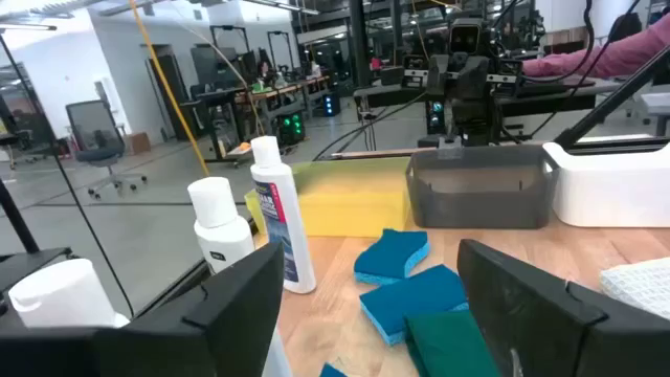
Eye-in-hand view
(1) What's the range from the camera to the surface at <262, 156>? Use mm. Format: JSON
Solution: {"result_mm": 346}
(2) Camera-wise, the surface at <440, 339> or the surface at <288, 291>, which is closer? Format: JSON
Solution: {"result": "surface at <440, 339>"}
(3) Give me the direct distance from the surface at <262, 156> to the surface at <489, 70>. Use mm. Format: JSON
Solution: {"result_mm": 398}
(4) In this image, is the surface at <489, 70> over 300 mm away from the camera? Format: JSON
Solution: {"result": true}
(5) At what distance from the camera does the surface at <162, 106> appear? Use mm. Format: JSON
Solution: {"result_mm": 5979}
(6) Say the depth of the surface at <345, 102>. Use mm. Format: JSON
Solution: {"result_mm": 5628}
(7) Based on this photo, what's the distance between the surface at <345, 102> and the surface at <162, 106>? Use mm. Format: JSON
Solution: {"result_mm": 3261}
